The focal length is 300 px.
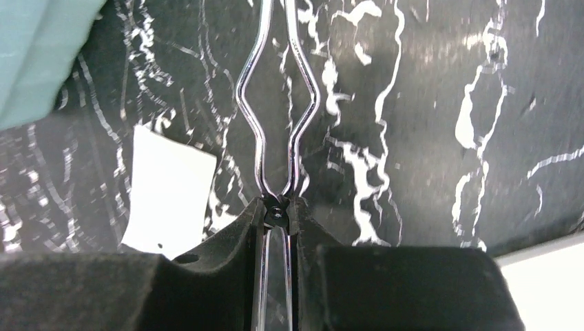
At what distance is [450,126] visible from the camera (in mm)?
155

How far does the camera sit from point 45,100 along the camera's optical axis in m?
0.196

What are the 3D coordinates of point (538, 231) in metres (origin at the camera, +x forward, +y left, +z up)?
(0.159, -0.133, -0.034)

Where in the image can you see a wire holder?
[259,153]

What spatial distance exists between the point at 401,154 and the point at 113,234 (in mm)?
227

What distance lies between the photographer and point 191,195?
203mm

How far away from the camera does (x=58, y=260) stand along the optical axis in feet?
0.108

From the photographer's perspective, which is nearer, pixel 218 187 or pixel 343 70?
pixel 343 70

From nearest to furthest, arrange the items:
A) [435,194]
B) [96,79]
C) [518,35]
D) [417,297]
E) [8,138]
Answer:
[417,297]
[518,35]
[435,194]
[96,79]
[8,138]

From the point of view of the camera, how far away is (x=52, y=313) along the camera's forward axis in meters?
0.029

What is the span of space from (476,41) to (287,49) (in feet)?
0.307

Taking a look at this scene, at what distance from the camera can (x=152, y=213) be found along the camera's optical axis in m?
0.219

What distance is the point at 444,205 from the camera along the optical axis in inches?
6.61

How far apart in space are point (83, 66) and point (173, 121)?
7.4cm

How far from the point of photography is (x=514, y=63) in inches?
5.53

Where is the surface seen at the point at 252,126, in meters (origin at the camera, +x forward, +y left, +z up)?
(0.179, 0.024, 0.025)

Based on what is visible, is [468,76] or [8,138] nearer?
[468,76]

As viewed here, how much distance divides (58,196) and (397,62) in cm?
27.2
